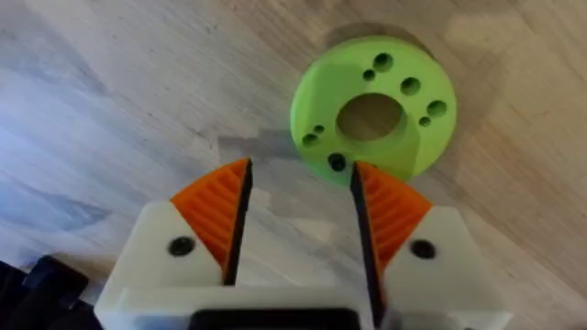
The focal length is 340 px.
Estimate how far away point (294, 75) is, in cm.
19.3
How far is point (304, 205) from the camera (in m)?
0.241
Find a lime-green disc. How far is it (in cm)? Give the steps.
Location: (365, 67)
Opposite edges: (291, 116), (455, 101)
Apparent span = √((455 − 291)² + (116 − 101)²) = 165 px
Real span ≈ 9.3 cm
Distance from the camera = focal length × real span ÷ apparent span = 340 × 9.3 ÷ 165 = 19.2 cm
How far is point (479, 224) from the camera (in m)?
0.234
